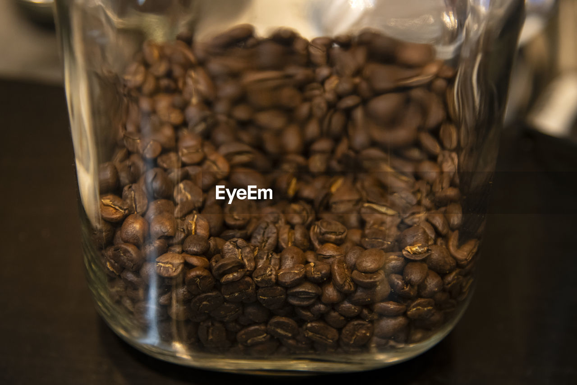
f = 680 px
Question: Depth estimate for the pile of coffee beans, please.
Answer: About 24.0cm.

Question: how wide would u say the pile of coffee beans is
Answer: About 12.0cm.

